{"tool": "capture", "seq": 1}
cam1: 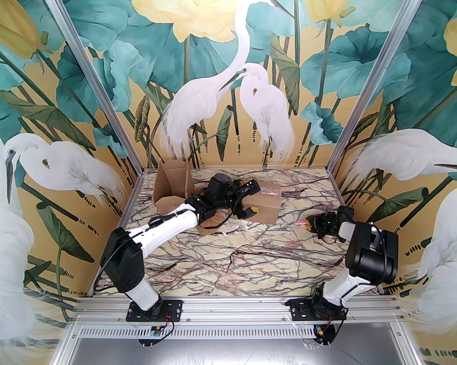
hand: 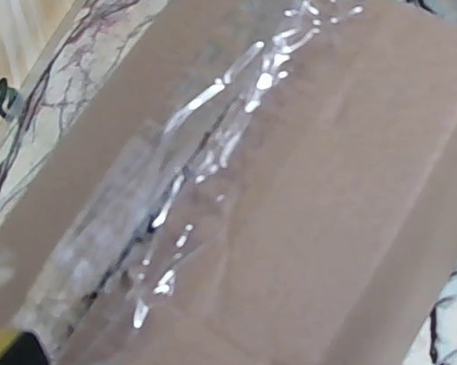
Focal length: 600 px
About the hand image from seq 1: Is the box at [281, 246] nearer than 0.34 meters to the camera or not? yes
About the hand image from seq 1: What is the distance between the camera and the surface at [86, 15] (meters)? 0.537
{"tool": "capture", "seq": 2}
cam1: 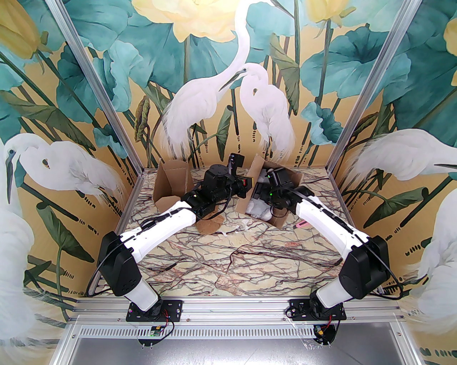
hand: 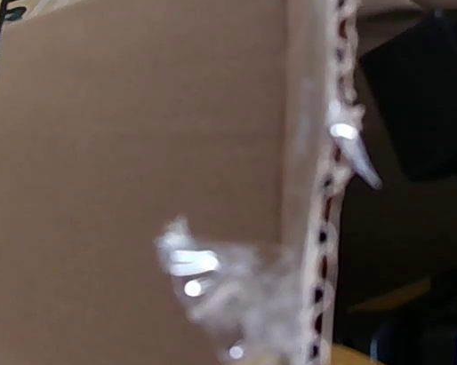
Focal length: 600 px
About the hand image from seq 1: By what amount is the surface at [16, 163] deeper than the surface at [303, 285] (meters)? 0.313
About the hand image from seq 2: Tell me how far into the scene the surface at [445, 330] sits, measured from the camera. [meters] 0.138
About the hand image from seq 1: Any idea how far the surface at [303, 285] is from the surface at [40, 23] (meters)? 0.469
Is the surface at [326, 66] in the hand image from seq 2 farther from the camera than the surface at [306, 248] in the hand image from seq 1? no
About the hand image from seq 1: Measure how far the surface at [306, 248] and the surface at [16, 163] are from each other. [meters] 0.372
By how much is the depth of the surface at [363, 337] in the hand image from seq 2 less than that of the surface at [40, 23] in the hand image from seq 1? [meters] 0.403
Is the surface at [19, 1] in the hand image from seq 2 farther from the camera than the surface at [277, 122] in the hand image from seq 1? yes
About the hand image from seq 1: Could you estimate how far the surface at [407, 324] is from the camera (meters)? 0.258
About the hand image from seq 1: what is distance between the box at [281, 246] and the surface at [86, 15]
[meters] 0.429
